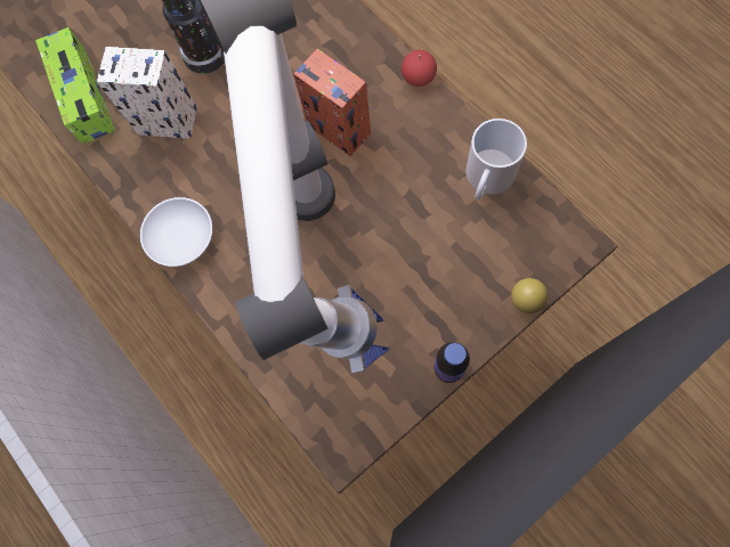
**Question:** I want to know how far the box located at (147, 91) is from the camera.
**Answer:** 1063 millimetres

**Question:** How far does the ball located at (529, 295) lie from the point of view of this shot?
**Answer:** 1031 millimetres

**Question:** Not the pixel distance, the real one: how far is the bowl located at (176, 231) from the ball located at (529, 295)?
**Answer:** 605 millimetres

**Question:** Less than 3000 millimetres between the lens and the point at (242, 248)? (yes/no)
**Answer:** yes

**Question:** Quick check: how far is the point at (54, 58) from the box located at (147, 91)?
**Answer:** 263 millimetres

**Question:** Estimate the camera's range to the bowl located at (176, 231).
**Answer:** 1152 millimetres

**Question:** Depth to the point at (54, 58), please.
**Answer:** 1191 millimetres

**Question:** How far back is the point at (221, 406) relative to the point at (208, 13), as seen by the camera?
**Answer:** 1103 millimetres

